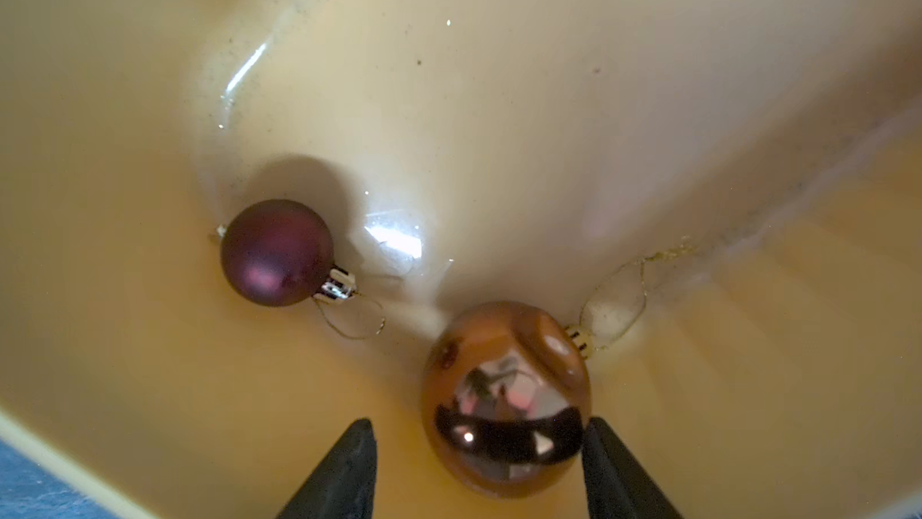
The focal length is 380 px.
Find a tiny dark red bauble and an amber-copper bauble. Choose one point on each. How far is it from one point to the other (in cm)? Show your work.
Tiny dark red bauble: at (278, 242), depth ≈ 11.1 cm
Amber-copper bauble: at (507, 378), depth ≈ 9.2 cm
Difference in the image plane ≈ 7.1 cm
Depth difference = 11.1 - 9.2 = 1.9 cm
Distance = √(difference in the image plane² + depth difference²) = √(7.1² + 1.9²) = 7.3 cm
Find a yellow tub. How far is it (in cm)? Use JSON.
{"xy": [557, 87], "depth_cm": 10.6}
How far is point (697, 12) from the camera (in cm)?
9.9
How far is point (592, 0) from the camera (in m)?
0.099
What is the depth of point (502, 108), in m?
0.108
